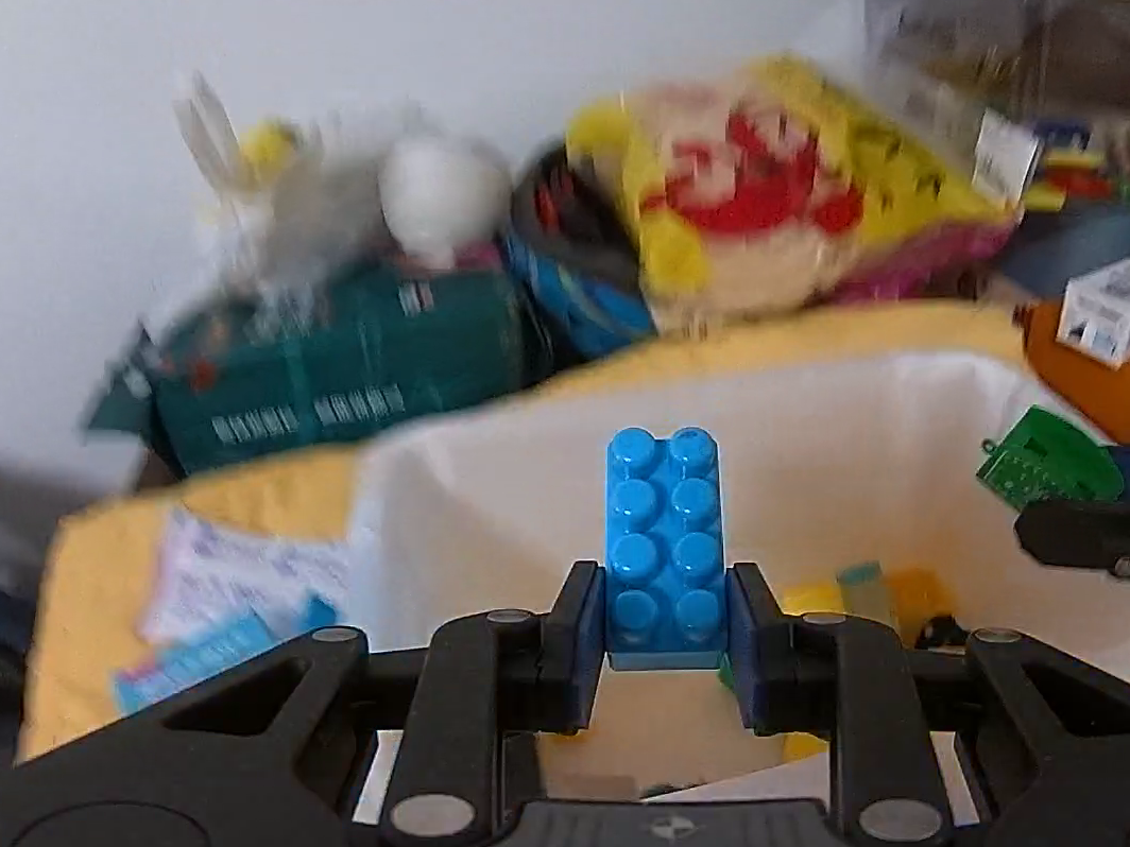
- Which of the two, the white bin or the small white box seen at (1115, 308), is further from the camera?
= small white box
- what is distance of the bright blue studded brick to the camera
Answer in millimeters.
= 145
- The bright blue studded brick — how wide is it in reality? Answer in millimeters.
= 21
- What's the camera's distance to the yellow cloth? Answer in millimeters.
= 361
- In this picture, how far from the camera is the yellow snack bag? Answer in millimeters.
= 455
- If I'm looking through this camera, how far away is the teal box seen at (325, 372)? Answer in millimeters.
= 478
